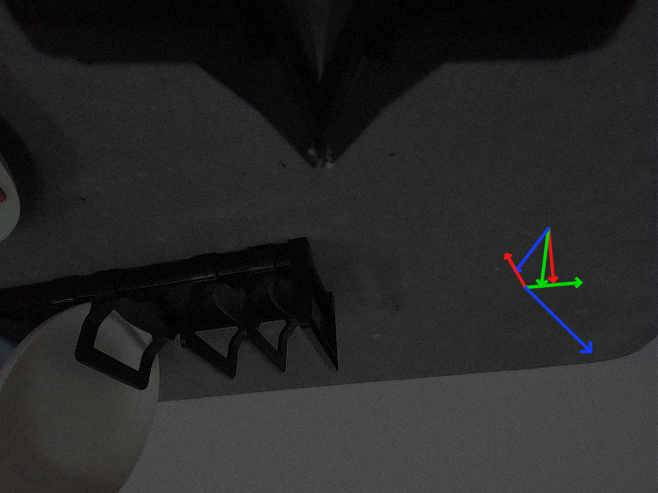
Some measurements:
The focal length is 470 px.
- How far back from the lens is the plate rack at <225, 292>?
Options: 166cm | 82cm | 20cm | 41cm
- 41cm
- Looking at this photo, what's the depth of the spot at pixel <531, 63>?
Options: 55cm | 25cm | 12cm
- 25cm
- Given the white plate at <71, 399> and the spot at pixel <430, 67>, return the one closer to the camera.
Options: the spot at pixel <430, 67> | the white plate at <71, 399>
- the spot at pixel <430, 67>
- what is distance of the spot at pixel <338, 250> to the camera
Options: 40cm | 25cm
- 40cm
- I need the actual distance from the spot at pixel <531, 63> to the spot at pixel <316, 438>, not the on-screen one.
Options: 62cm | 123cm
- 62cm
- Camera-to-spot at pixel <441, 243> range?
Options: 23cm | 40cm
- 40cm
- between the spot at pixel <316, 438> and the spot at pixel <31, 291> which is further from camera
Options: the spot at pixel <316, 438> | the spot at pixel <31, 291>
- the spot at pixel <316, 438>
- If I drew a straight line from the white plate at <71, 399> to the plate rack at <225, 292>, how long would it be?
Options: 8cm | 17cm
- 17cm
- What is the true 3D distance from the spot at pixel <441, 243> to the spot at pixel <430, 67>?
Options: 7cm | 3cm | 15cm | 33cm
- 33cm
